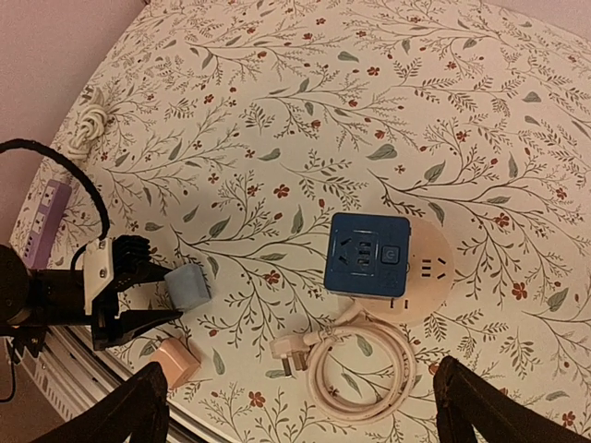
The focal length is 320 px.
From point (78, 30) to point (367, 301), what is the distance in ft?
2.63

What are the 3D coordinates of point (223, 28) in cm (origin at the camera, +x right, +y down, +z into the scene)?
(-12.9, -34.0, 47.9)

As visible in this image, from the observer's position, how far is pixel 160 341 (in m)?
0.33

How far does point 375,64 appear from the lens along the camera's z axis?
14.80 inches

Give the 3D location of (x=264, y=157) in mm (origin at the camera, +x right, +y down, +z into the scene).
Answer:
(-38, -75, 372)

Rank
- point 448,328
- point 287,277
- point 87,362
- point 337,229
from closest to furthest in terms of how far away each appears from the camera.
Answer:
1. point 337,229
2. point 448,328
3. point 287,277
4. point 87,362

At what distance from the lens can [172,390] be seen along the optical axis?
1.026 feet

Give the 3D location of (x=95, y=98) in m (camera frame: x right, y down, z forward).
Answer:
(-0.361, -0.218, 0.458)

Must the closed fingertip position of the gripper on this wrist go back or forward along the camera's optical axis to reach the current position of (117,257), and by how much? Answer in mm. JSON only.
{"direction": "forward", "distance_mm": 121}

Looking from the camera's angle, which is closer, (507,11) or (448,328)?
(448,328)

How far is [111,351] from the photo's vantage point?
1.138 feet

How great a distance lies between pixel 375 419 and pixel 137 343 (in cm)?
29.0

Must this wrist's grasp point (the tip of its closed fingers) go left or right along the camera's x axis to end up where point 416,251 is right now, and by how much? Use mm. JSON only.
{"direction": "right", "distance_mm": 106}

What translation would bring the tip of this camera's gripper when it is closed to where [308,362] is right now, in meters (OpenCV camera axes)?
(0.010, 0.079, 0.180)

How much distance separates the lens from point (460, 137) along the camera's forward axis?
1.046 feet

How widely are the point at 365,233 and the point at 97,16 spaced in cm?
79.2

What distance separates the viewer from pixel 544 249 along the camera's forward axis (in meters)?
0.26

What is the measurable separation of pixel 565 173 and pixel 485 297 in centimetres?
18.4

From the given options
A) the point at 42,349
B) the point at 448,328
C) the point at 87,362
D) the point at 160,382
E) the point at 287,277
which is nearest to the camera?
the point at 160,382

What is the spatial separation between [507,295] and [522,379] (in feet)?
0.29

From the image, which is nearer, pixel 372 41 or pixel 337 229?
pixel 337 229

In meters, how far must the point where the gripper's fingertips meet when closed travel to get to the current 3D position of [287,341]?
0.18

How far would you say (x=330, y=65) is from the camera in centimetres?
39.2

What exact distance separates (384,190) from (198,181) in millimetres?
227

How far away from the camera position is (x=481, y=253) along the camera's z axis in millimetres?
279

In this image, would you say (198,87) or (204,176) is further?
(198,87)

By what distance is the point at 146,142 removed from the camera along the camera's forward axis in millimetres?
435
